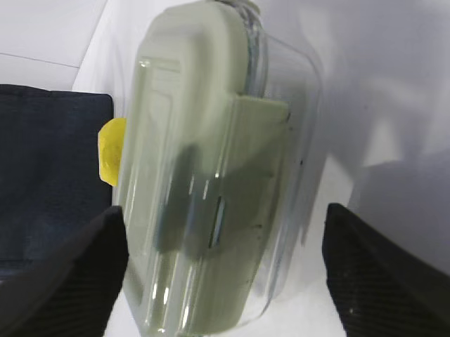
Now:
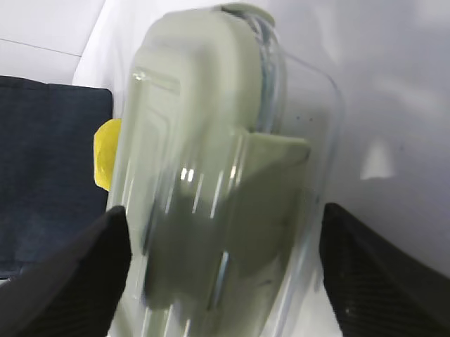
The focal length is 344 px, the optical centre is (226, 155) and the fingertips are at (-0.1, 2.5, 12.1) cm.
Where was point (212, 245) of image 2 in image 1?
[210, 193]
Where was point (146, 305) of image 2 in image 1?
[157, 249]
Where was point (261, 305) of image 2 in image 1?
[253, 248]
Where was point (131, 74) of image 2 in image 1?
[137, 63]
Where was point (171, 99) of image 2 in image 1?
[173, 78]
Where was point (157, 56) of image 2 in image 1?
[159, 45]
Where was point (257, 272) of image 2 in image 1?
[250, 221]
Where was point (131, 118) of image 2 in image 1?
[137, 104]
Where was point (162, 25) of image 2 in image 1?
[164, 18]
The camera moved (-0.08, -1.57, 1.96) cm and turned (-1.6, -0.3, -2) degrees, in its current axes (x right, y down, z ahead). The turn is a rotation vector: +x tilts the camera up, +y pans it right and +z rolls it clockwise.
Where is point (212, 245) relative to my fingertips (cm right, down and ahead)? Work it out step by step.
In image 1: (210, 193)
Lens distortion: small
With the camera's turn undone = (210, 193) rotated by (1.6, 0.3, 2) degrees = (211, 183)
Shift in y = 183 - 245 = -62 px
Pixels from centre = 183 - 155 = 28 px
Depth = (focal length * move down - pixels from centre * move ahead) / shift = (344 * (-1.57) - 28 * 1.96) / (-62) = (-540.08 - 54.88) / (-62) = -594.96 / (-62) = 9.6 cm
Right of the camera = (x - centre x) * depth / focal length = (212 - 226) * 9.6 / 344 = -0.4 cm
Down from the camera = (y - centre y) * depth / focal length = (245 - 155) * 9.6 / 344 = 2.5 cm
From the fingertips = (right, down, depth) - fingertips = (-0.4, 2.5, 9.6) - (-0.1, 2.5, 12.1) = (-0.3, 0.0, -2.5) cm
Is that point where the fingertips would close? maybe
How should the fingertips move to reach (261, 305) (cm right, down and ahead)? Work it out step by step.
In image 1: (253, 248)
Lens distortion: small
With the camera's turn undone = (253, 248) rotated by (1.6, 0.3, 2) degrees = (252, 239)
Shift in y = 239 - 305 = -66 px
Pixels from centre = 239 - 155 = 84 px
Depth = (focal length * move down - pixels from centre * move ahead) / shift = (344 * (-1.57) - 84 * 1.96) / (-66) = (-540.08 - 164.64) / (-66) = -704.72 / (-66) = 10.7 cm
Right of the camera = (x - centre x) * depth / focal length = (261 - 226) * 10.7 / 344 = 1.1 cm
Down from the camera = (y - centre y) * depth / focal length = (305 - 155) * 10.7 / 344 = 4.7 cm
From the fingertips = (right, down, depth) - fingertips = (1.1, 4.7, 10.7) - (-0.1, 2.5, 12.1) = (1.2, 2.2, -1.4) cm
Is that point where the fingertips would close? maybe
